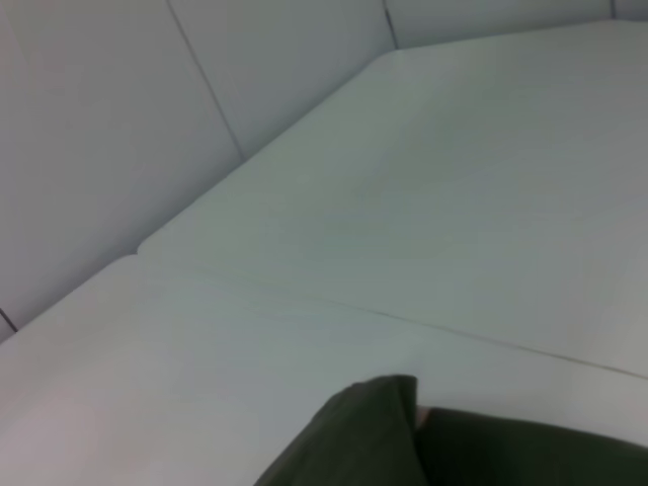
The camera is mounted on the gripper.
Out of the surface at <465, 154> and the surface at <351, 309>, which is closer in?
the surface at <351, 309>

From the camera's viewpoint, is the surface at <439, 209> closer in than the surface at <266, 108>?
yep

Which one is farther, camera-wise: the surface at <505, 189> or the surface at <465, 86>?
the surface at <465, 86>

